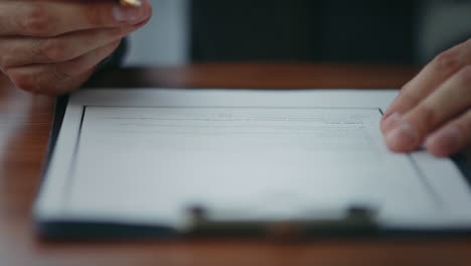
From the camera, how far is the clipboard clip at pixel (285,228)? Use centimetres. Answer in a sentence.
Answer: Seen from the camera, the clipboard clip at pixel (285,228) lies at a depth of 38.8 cm.
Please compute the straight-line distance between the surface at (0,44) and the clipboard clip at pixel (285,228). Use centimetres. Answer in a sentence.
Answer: From the surface at (0,44) to the clipboard clip at pixel (285,228) it is 26.3 cm.
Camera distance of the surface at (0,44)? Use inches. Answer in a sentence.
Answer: The surface at (0,44) is at a depth of 20.5 in.
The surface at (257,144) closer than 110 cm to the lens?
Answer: yes
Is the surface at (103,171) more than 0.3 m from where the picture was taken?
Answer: yes
